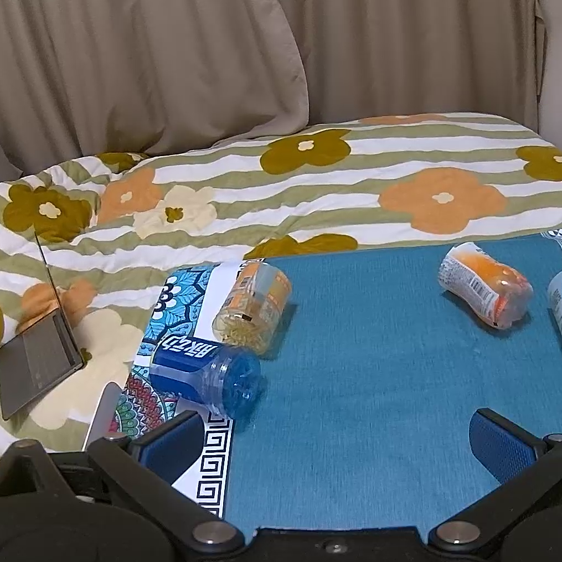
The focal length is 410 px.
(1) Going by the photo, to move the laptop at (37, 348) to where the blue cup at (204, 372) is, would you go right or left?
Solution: right
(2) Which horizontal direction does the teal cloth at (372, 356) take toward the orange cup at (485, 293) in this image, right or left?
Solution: right
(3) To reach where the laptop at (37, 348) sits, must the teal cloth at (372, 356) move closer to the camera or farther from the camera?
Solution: farther
